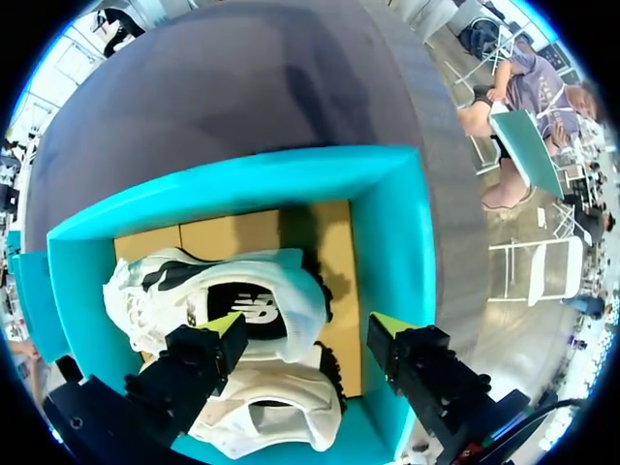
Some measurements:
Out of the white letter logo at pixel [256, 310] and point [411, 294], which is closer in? Point [411, 294].
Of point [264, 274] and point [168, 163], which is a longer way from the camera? Point [168, 163].
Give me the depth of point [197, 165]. 224 mm.
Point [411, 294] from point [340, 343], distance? 154 mm.
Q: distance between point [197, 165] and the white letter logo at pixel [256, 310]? 192 mm.
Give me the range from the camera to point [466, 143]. 251 mm.
